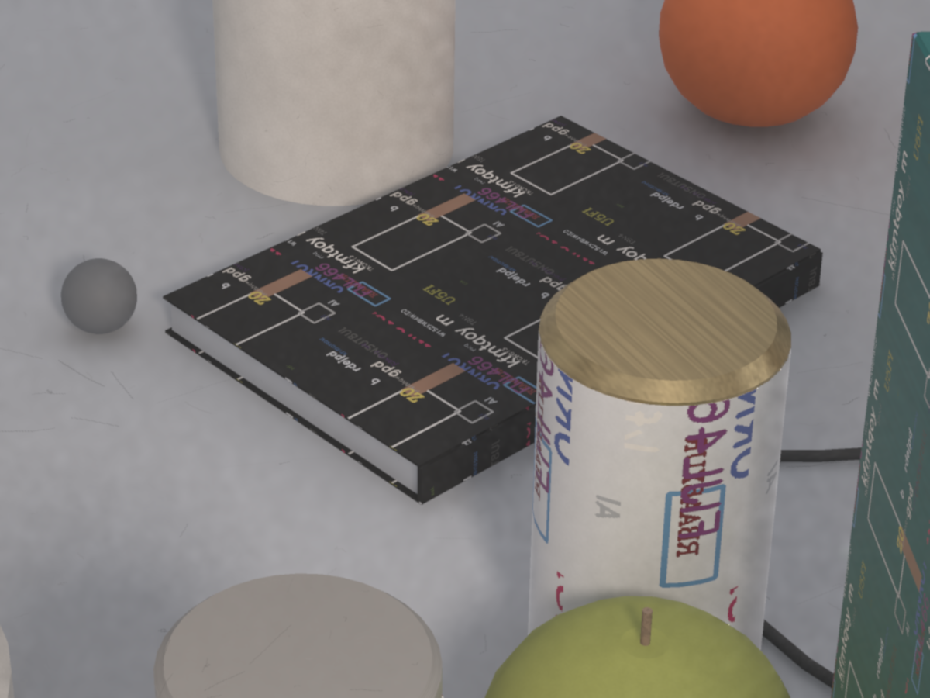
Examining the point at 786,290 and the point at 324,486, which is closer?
the point at 324,486

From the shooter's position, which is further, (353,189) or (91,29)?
(91,29)

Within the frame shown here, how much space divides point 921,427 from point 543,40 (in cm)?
58.8

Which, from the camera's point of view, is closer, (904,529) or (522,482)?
(904,529)

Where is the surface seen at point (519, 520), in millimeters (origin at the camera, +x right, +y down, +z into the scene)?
(17, 53, 806)

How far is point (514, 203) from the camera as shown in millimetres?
936

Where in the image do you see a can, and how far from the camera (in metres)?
[658, 441], 0.662 metres

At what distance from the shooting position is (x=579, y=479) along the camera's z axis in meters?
0.68

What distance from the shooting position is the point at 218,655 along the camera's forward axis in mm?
518

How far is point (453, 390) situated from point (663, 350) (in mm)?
180

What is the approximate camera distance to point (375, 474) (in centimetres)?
82.5

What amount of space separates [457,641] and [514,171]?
0.25m

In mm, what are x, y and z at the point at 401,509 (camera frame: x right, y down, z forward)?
(-20, 50, 810)

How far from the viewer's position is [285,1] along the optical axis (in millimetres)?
918

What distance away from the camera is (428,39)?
943 mm

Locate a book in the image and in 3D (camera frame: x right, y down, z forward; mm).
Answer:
[459, 297], at (-2, -18, 884)

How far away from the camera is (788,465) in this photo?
2.730 feet

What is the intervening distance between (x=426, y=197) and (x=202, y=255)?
0.08m

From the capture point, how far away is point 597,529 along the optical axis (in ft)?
2.24
